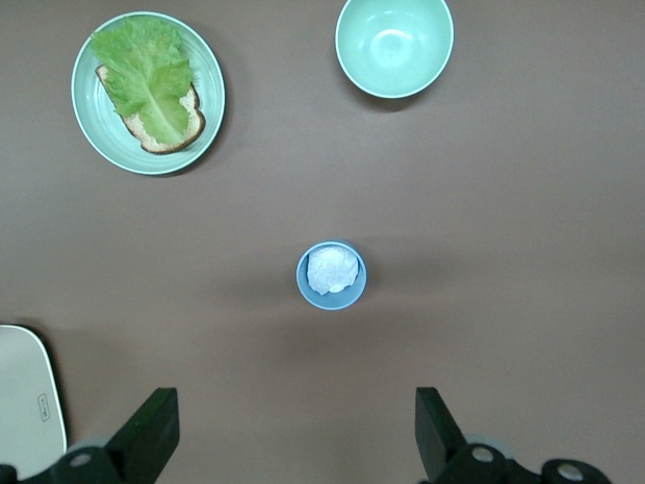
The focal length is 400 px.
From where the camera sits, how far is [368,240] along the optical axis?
550mm

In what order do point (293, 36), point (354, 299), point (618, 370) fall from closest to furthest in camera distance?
point (354, 299)
point (293, 36)
point (618, 370)

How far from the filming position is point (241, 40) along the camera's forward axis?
0.522 m

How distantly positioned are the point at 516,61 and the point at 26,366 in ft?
2.504

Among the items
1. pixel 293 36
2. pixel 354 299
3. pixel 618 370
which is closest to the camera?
pixel 354 299

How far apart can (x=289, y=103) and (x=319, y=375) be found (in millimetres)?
379

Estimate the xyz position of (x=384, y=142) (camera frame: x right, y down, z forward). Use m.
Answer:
(0.082, -0.131, 0.531)

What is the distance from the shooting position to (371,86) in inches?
19.62

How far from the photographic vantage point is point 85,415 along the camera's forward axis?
60.7cm

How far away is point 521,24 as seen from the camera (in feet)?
1.649

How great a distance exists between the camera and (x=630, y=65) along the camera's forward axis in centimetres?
50.3

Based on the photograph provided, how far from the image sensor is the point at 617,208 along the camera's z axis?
528 millimetres

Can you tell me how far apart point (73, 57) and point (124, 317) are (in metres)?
0.362

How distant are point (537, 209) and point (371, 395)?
344 mm

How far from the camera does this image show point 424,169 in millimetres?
533

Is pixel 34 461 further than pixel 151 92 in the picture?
Yes

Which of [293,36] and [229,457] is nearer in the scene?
[293,36]

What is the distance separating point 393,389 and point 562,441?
25.7cm

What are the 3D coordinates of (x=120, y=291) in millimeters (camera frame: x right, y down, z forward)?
(-290, 72, 576)

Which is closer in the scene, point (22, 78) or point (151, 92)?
point (151, 92)

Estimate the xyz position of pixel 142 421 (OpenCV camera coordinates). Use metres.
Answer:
(-0.056, 0.055, 0.124)

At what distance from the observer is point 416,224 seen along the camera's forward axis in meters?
0.544

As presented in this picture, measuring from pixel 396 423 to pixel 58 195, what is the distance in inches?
22.88
